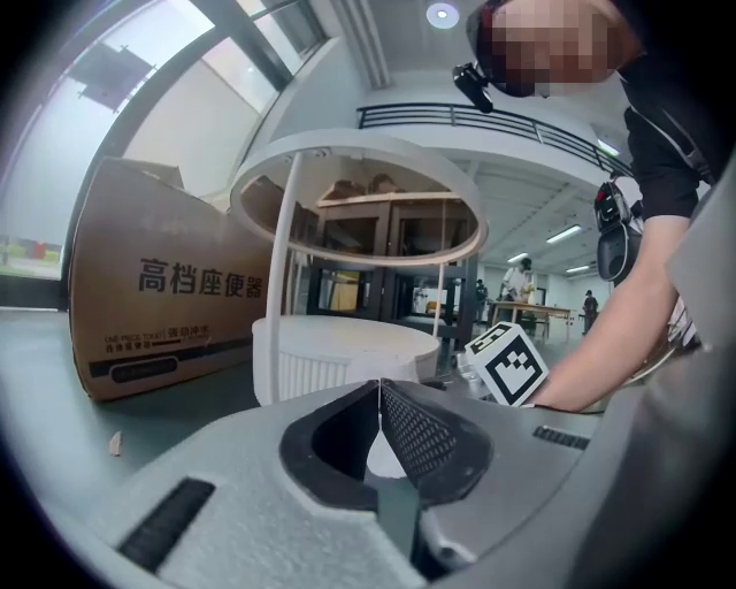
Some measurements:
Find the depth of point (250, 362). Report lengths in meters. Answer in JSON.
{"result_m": 0.523}
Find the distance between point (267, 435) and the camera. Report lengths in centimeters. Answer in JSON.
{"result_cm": 4.9}
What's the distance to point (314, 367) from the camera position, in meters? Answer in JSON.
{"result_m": 0.225}
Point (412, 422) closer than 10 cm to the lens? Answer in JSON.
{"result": true}
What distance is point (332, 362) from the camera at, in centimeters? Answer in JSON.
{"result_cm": 22.4}
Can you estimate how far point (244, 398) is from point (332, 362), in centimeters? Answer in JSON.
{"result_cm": 31.4}
